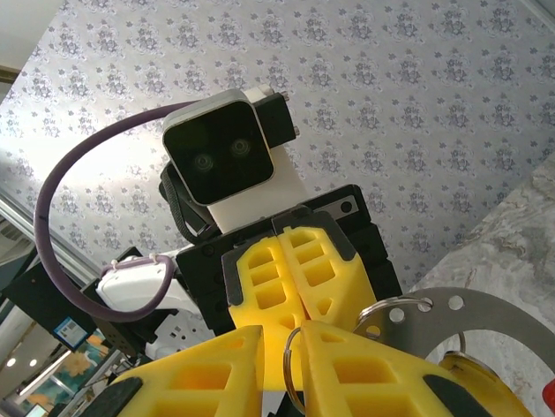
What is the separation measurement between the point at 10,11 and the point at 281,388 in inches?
114.03

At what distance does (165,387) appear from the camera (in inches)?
2.44

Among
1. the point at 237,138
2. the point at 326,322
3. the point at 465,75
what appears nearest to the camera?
the point at 326,322

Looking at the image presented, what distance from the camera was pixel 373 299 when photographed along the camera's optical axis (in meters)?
0.124

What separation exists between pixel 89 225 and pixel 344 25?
0.707m

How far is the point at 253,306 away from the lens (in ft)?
0.389

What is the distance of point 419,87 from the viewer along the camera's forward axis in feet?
2.220

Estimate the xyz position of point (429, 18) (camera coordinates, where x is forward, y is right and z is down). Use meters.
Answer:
(0.653, 0.290, -0.362)

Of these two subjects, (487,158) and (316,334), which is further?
(487,158)

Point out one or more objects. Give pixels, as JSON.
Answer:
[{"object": "ring", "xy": [292, 368]}]

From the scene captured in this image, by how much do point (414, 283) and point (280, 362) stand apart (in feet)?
2.335

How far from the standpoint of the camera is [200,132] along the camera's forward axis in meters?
0.152

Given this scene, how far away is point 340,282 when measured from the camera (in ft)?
0.381

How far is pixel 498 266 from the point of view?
1.737ft

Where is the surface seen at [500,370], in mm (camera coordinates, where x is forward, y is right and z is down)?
(403, 264, 192)

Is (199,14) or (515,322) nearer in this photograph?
(515,322)

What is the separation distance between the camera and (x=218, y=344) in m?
0.078
